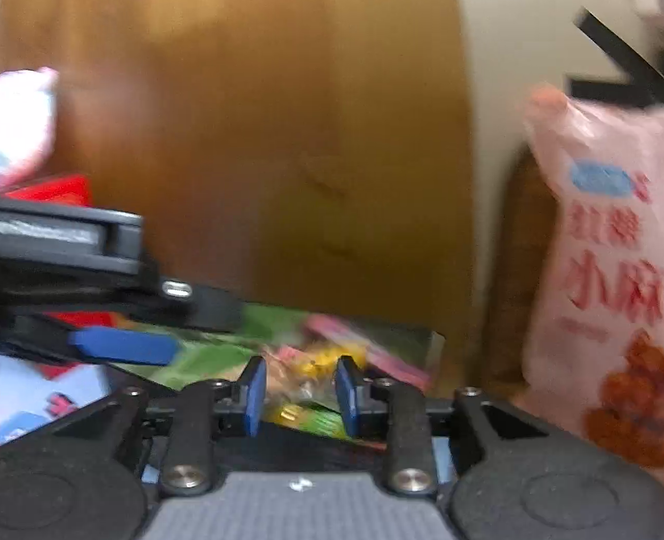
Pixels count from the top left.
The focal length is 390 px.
Give me the depth of the surface at (487,246).
26.8 centimeters.
Measured from the camera, is the surface at (609,152) farther than the surface at (451,355)? Reply YES or NO.
NO.
How far does the surface at (181,233) lie from the point of view of this shot?
35.7 centimeters.
i need the depth for the surface at (595,283)
17.3 centimeters.
How far back from the lens is the surface at (451,289)?
28.5 centimeters.
Estimate the camera's range to the surface at (266,239).
32.2 centimeters.
